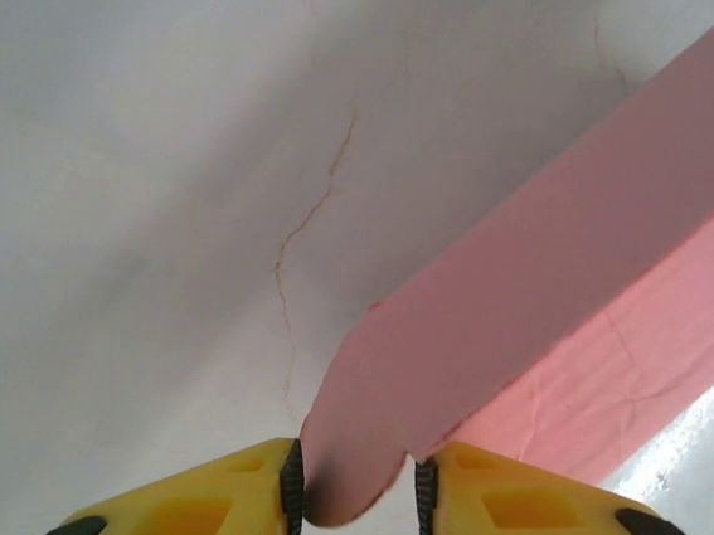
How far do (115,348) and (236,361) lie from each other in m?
0.053

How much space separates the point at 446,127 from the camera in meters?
0.203

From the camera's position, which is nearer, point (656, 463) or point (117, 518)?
point (117, 518)

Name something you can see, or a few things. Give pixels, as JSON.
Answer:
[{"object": "box", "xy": [553, 268]}]

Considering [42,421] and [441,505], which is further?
[42,421]

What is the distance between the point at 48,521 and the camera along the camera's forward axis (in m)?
0.205

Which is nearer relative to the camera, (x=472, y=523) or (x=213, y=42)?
(x=472, y=523)

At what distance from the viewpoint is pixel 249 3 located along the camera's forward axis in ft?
0.686

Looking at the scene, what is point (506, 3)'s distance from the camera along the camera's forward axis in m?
0.203

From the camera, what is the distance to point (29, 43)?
0.214 metres

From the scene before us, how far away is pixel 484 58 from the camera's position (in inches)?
7.99

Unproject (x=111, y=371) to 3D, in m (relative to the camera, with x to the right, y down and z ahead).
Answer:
(-0.104, 0.044, 0.206)

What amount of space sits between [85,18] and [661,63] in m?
0.241

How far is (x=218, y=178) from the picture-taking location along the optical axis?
0.679 ft

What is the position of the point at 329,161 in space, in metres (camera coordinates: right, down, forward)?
(-0.011, -0.043, 0.205)

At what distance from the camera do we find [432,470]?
7.7 centimetres

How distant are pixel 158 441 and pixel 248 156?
12.5 centimetres

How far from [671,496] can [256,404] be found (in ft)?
0.555
